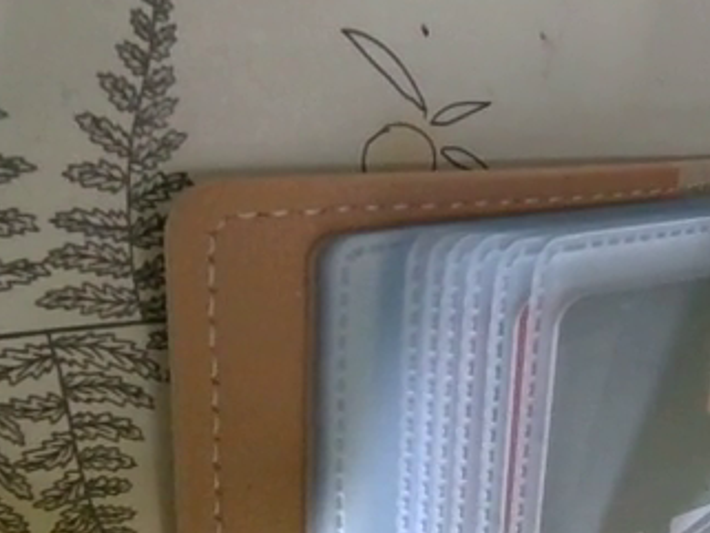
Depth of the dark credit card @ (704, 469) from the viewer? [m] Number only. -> 0.10
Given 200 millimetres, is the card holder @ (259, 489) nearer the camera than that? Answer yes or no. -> Yes.
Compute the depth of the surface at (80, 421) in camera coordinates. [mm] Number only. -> 79
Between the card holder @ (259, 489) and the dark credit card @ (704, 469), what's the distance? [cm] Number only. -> 5
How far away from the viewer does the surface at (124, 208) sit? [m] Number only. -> 0.08
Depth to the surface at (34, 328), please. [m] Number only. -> 0.08
